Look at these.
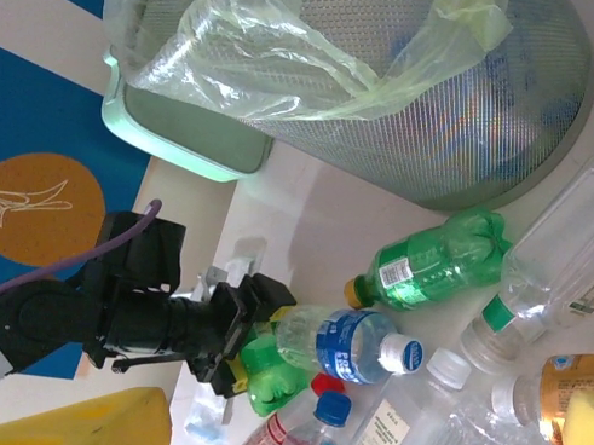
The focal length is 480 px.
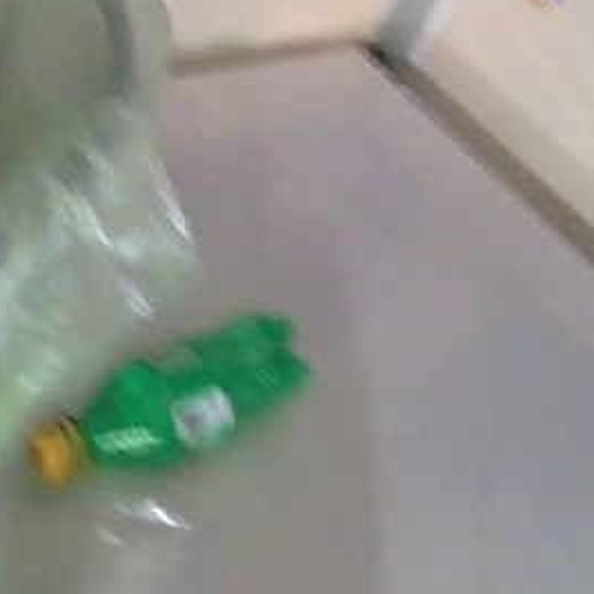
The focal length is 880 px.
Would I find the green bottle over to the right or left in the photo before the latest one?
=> right
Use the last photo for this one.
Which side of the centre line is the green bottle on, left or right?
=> left
